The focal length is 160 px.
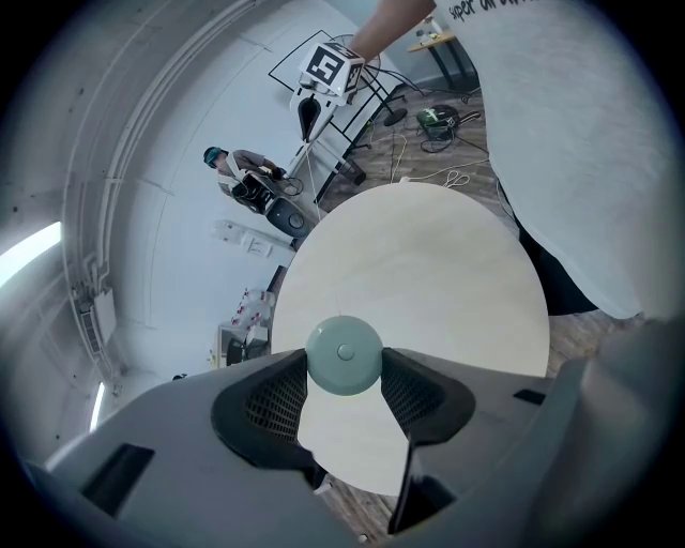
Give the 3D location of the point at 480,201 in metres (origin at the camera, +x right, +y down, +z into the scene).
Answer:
(0.988, -0.502, 0.895)

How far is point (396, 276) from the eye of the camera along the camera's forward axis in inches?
15.92

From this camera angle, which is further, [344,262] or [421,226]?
[344,262]

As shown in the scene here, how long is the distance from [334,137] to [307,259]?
2670 mm

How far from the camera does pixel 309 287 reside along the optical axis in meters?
0.670

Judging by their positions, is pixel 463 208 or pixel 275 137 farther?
pixel 275 137

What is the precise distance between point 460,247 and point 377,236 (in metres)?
0.243

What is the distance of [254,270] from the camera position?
8.741ft

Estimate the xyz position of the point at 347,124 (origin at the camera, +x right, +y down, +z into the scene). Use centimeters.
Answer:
(9.2, -242.7, 212.1)

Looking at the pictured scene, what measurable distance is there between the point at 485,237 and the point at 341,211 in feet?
1.736

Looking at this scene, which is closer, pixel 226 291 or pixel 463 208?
pixel 463 208

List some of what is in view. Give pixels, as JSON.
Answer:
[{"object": "round pale-green tape measure case", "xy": [345, 351]}]

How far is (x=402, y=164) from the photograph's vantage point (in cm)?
155.8

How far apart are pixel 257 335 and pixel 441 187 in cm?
299.9

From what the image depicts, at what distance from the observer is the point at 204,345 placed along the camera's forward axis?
9.057ft

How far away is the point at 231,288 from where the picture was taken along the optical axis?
259.2 cm

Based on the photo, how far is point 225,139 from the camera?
1.558 m

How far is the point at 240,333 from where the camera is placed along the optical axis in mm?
2998
